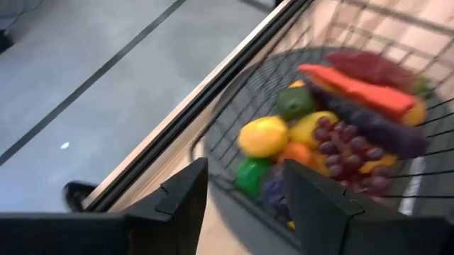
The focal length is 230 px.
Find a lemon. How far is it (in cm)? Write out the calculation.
Position in the image: (264, 134)
Edges: (238, 145), (288, 129)
Span in pixels = sqrt((288 - 238)**2 + (145 - 129)**2) = 52 px
Actual span ~ 6.4 cm
Depth = focal length * actual span / span in pixels = 230 * 6.4 / 52 = 28.3 cm
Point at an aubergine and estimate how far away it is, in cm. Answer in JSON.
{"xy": [398, 137], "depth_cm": 24.9}
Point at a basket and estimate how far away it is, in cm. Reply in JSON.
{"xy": [331, 25], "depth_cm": 42.0}
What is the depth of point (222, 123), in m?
0.379
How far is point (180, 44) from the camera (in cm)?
161.9
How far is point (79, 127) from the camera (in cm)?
148.0
